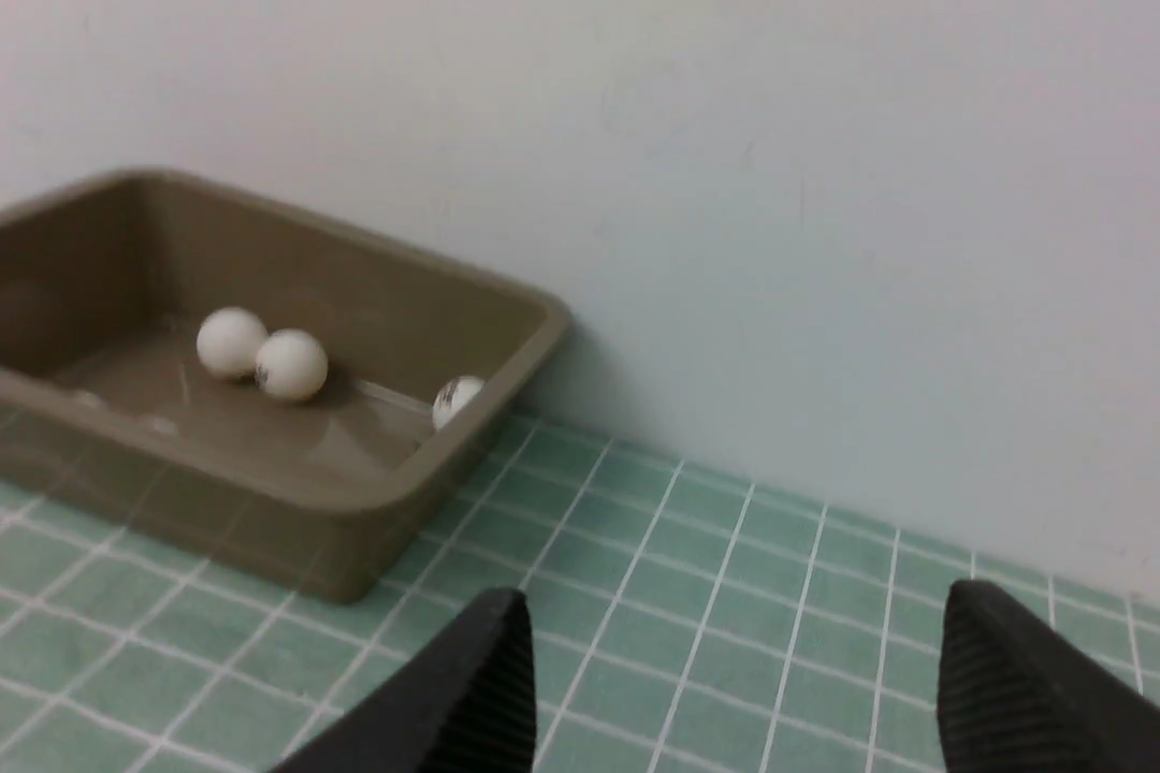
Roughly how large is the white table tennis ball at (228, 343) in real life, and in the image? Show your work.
Real span ≈ 4.4 cm
Edges: (216, 377), (242, 309)
Span in the image = √((242 - 216)² + (377 - 309)²) = 73 px
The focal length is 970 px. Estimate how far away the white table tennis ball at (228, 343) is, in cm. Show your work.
Distance from the camera = focal length · real span / span in the image = 970 · 4.4 / 73 = 58.5 cm
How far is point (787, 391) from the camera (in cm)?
59.3
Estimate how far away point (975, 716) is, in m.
0.11
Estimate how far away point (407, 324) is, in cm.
60.7
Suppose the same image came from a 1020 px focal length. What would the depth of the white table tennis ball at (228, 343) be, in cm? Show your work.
Distance from the camera = focal length · real span / span in the image = 1020 · 4.4 / 73 = 61.5 cm
